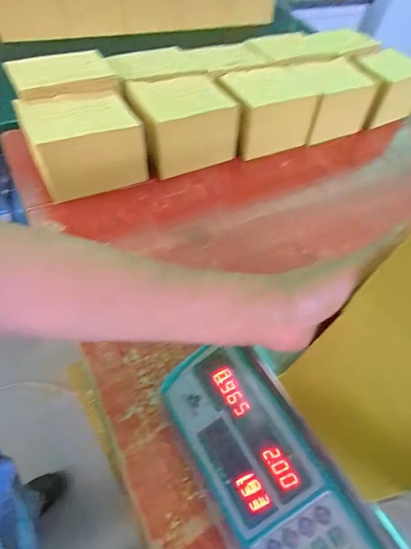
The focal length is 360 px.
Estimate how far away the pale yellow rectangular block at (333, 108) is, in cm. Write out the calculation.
Endpoints: (332, 59), (346, 136)
Real size ≈ 17.6 cm
Apparent size = sqrt((346 - 332)^2 + (136 - 59)^2) = 78 px
Distance from the camera = focal length * real size / apparent size = 360 * 17.6 / 78 = 81.2 cm
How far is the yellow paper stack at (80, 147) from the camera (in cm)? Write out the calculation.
Endpoints: (28, 147), (146, 148)
Real size ≈ 20.1 cm
Apparent size = sqrt((146 - 28)^2 + (148 - 147)^2) = 118 px
Distance from the camera = focal length * real size / apparent size = 360 * 20.1 / 118 = 61.3 cm
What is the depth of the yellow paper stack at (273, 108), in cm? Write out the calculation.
Endpoints: (240, 117), (317, 94)
Real size ≈ 16.6 cm
Apparent size = sqrt((317 - 240)^2 + (117 - 94)^2) = 80 px
Distance from the camera = focal length * real size / apparent size = 360 * 16.6 / 80 = 74.7 cm
